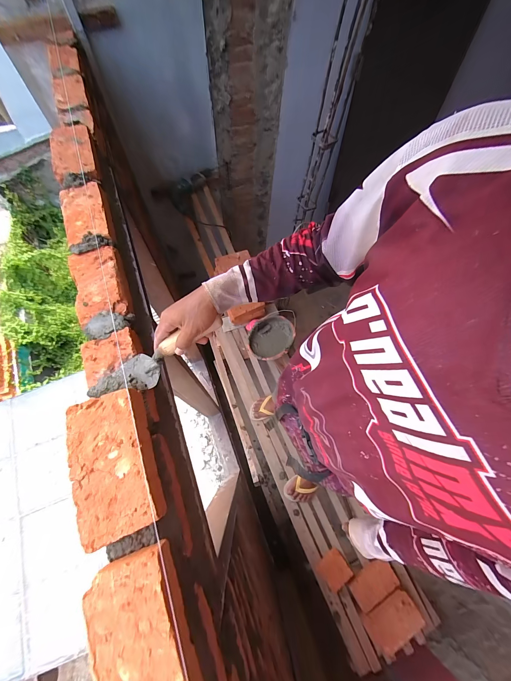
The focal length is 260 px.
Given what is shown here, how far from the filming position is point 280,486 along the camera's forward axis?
52.09 inches

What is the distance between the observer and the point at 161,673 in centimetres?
29.8

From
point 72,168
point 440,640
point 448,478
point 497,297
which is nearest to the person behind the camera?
point 497,297

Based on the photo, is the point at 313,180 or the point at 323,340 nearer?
the point at 323,340

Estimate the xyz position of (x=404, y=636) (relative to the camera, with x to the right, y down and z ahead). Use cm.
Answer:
(60.9, 120.5, 107.0)

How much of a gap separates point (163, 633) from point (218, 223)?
7.324 ft

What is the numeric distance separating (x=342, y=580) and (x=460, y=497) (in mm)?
1380

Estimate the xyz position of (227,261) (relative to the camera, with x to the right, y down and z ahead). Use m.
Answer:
(-0.166, -0.466, 1.542)

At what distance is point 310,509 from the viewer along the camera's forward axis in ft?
4.14

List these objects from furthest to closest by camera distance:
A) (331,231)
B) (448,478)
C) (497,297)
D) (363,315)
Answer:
(331,231)
(363,315)
(448,478)
(497,297)

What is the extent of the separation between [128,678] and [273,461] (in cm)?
114.2

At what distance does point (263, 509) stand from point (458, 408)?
8.809ft

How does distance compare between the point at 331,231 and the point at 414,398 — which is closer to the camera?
the point at 414,398

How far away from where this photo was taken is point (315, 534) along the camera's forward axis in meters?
1.24

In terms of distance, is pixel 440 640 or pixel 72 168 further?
pixel 440 640

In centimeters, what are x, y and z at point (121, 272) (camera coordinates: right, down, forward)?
(-31.8, -16.2, 62.4)

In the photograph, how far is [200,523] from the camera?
490 mm

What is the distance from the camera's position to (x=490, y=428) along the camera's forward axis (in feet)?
0.52

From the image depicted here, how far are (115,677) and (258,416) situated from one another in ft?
3.67

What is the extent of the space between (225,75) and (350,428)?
86.30 inches

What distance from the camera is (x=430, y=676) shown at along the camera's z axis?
132.1 centimetres

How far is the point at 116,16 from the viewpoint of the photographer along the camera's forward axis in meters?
1.13

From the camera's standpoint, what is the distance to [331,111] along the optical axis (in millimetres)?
1268
